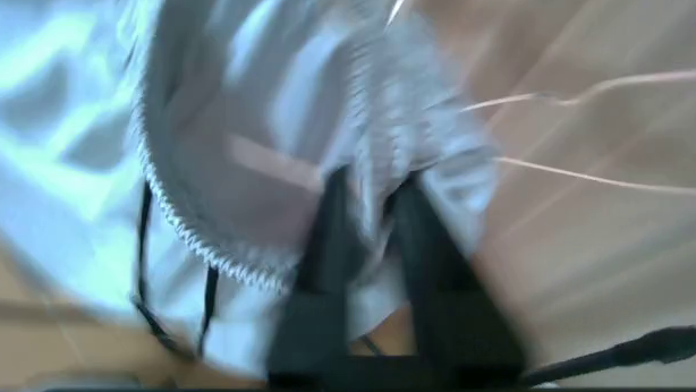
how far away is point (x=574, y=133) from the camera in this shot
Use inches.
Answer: about 24.5 inches
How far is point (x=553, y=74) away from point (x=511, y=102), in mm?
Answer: about 83 millimetres
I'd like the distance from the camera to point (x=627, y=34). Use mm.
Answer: about 503 millimetres
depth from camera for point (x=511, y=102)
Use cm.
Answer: about 65.6 centimetres
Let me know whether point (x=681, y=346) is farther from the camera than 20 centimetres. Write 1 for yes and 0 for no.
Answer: 1
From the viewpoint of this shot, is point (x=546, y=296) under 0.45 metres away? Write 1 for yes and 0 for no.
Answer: 0
